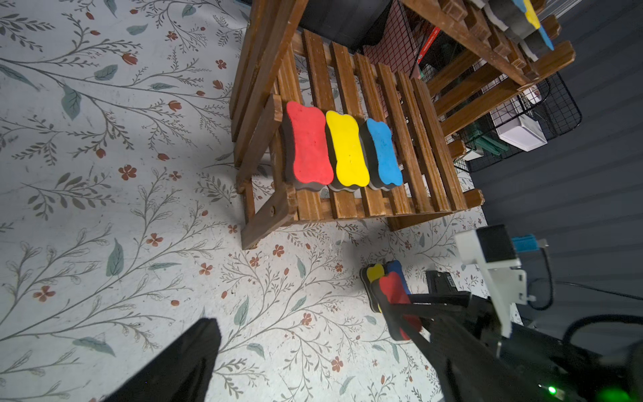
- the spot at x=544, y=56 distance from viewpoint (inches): 9.5
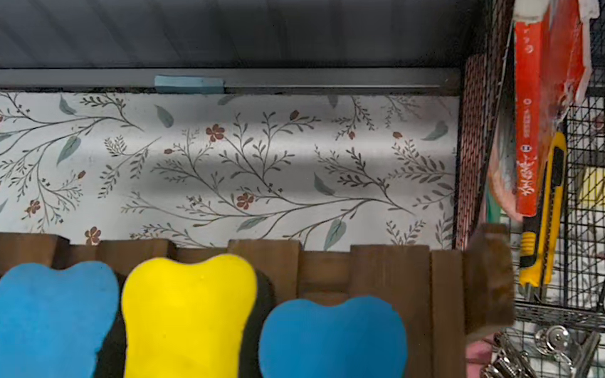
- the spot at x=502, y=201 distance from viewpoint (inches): 13.5
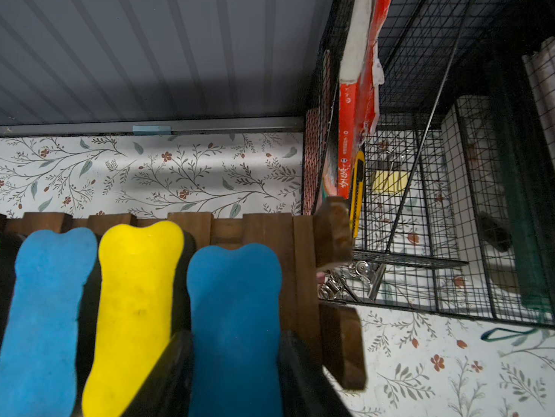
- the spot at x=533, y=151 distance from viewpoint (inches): 12.2
